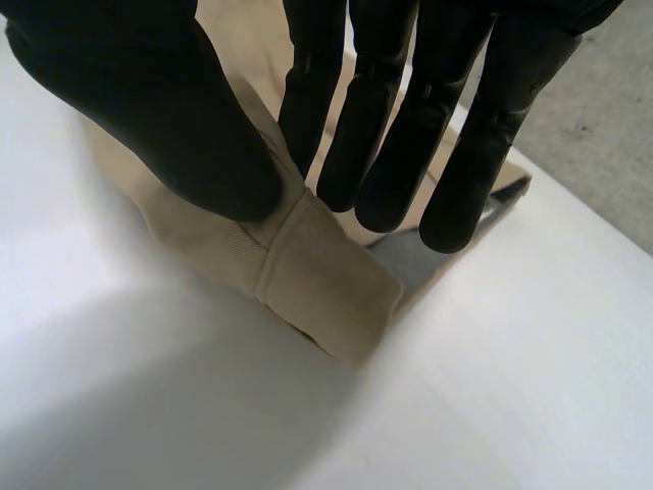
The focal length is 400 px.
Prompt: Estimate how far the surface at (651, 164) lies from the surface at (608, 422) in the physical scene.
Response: 0.469 m.

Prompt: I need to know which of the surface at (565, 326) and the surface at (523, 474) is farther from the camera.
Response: The surface at (565, 326).

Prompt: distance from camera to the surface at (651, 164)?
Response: 0.531 m.

